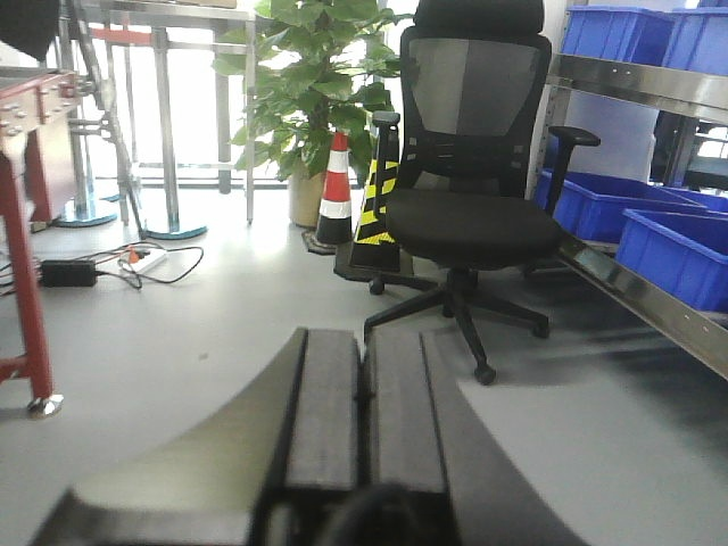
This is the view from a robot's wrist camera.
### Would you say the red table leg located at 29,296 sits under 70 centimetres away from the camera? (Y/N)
N.

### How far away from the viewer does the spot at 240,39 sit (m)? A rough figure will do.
About 2.54 metres from the camera.

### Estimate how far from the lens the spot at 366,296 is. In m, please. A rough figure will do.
Its depth is about 2.08 metres.

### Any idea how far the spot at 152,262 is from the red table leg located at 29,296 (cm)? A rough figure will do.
About 94 centimetres.

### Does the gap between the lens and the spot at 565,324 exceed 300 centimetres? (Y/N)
N.

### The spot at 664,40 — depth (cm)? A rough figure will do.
About 153 centimetres.

